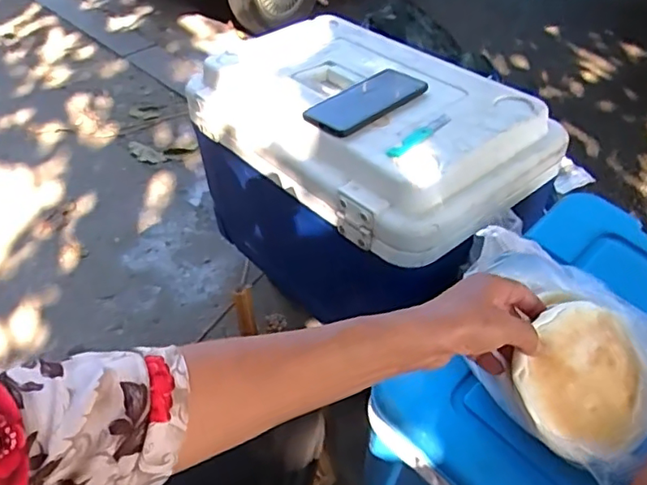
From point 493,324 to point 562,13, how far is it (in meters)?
1.79

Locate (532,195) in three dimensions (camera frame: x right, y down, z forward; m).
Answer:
(0.259, -0.059, 0.699)

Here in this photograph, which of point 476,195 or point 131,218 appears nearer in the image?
point 476,195

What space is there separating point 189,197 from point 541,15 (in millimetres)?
1335

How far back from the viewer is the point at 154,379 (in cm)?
31.7

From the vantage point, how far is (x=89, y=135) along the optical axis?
158.0 centimetres

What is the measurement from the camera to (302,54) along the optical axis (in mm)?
810

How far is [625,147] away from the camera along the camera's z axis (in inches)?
61.88

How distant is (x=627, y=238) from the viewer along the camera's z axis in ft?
1.97

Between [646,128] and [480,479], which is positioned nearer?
[480,479]

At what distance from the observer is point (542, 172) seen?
0.69m

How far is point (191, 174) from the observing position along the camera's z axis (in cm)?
145.7

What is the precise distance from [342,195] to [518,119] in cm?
23.0

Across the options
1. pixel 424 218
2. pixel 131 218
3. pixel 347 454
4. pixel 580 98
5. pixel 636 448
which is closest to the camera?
pixel 636 448

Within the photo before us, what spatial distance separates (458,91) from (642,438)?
1.452 feet

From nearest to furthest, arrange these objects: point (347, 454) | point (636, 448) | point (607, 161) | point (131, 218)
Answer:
1. point (636, 448)
2. point (347, 454)
3. point (131, 218)
4. point (607, 161)

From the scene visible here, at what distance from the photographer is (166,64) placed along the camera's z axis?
6.165 ft

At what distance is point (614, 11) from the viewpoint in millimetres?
1783

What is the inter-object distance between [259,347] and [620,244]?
428 mm

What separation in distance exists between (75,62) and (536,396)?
73.57 inches

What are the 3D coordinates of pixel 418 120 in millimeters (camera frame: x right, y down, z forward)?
(112, -145, 670)

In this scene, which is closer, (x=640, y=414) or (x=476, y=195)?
(x=640, y=414)

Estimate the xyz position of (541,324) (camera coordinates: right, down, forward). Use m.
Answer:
(0.169, 0.063, 0.438)
